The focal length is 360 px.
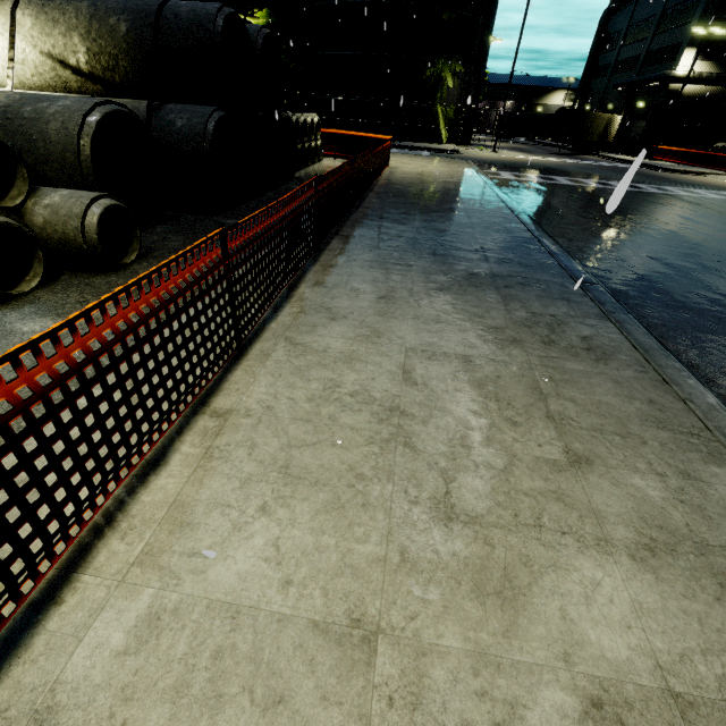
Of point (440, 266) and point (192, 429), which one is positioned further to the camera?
point (440, 266)

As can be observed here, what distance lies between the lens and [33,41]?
24.8ft

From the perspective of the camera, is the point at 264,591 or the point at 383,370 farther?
the point at 383,370

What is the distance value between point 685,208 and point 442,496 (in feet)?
59.0

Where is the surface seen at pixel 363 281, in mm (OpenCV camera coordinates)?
(8, -1125, 5035)

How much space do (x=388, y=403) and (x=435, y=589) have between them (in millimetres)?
1404

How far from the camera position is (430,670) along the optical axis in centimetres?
154

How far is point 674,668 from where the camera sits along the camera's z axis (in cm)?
161

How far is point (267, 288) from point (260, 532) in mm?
2631

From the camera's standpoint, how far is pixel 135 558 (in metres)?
1.84

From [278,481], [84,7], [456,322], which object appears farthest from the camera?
[84,7]

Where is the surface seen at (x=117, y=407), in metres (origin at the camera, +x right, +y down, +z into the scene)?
(-1.34, 0.24, 1.98)

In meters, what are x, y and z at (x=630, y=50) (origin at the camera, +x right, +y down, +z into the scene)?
(31.69, -37.07, 43.06)

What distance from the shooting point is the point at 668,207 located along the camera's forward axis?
13891 mm

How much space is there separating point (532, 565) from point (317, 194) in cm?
526

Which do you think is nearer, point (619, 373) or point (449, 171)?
point (619, 373)

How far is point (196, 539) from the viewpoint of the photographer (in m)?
1.94

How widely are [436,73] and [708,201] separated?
962 inches

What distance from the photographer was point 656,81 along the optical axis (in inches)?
1380

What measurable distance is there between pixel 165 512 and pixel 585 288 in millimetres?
5805

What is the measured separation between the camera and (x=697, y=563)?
2.01 m

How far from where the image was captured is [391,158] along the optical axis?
19594mm

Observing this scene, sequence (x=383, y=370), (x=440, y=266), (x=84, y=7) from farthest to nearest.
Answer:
(x=84, y=7), (x=440, y=266), (x=383, y=370)
